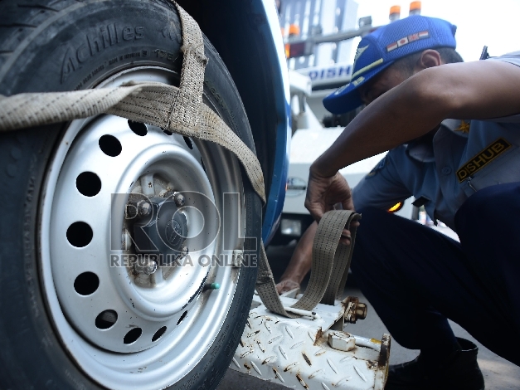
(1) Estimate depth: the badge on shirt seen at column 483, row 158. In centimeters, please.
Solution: 90.0
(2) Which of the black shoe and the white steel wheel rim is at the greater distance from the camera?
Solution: black shoe
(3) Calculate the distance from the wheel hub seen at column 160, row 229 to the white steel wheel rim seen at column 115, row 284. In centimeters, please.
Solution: 9.2
